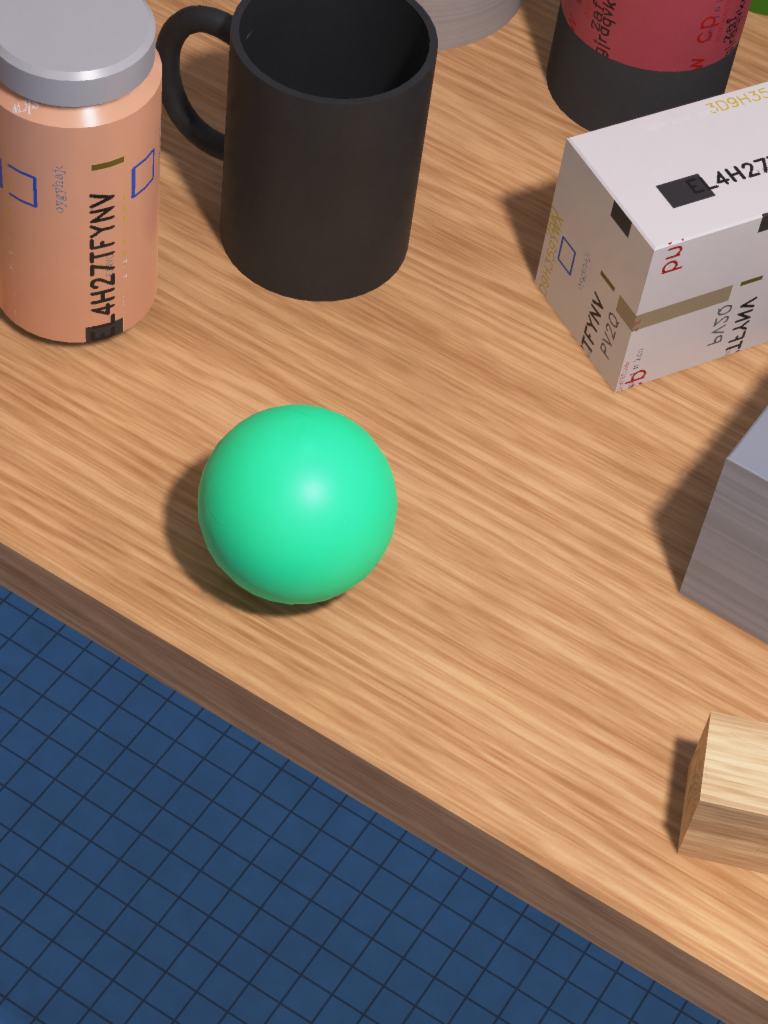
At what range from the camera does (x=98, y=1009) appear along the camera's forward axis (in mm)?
1438

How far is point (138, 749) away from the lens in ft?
5.138

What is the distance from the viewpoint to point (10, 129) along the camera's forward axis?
2.340ft

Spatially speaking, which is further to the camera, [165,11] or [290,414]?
[165,11]

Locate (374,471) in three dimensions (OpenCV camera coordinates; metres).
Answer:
(-0.003, -0.013, 0.697)

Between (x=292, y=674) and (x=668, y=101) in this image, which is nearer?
(x=292, y=674)

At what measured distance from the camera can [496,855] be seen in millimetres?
691

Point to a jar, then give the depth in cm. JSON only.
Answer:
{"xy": [79, 165], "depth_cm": 71.8}

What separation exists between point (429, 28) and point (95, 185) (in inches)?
5.45

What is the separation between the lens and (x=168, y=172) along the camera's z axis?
855mm

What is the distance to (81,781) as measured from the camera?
154.5cm

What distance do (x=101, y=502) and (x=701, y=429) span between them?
8.83 inches

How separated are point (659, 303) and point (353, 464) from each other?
149 millimetres

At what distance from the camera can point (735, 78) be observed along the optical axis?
92.6cm

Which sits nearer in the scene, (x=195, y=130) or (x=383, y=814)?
(x=383, y=814)

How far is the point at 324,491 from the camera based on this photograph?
2.242 feet

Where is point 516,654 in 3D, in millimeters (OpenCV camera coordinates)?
(45, 48, 727)
